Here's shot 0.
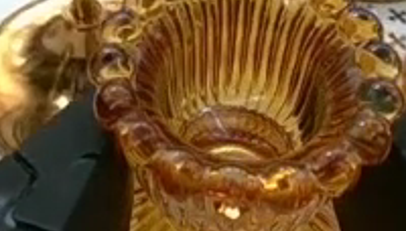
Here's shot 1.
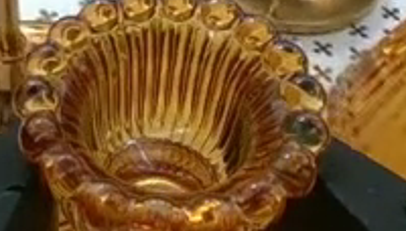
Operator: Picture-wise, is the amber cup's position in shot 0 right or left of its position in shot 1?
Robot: Right.
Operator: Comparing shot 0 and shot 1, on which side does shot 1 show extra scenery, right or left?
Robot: Right.
